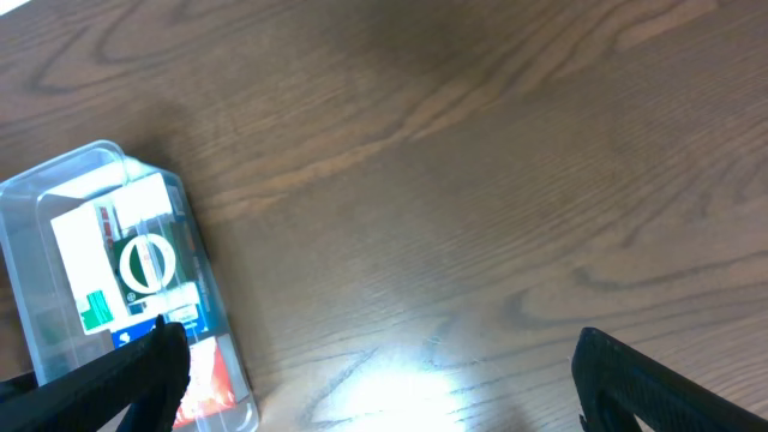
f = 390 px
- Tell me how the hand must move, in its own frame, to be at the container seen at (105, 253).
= Left 270 millimeters; down 120 millimeters; forward 253 millimeters
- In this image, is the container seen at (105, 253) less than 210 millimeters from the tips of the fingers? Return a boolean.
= False
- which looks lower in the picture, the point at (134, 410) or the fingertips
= The point at (134, 410)
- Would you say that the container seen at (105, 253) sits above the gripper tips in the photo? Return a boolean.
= True
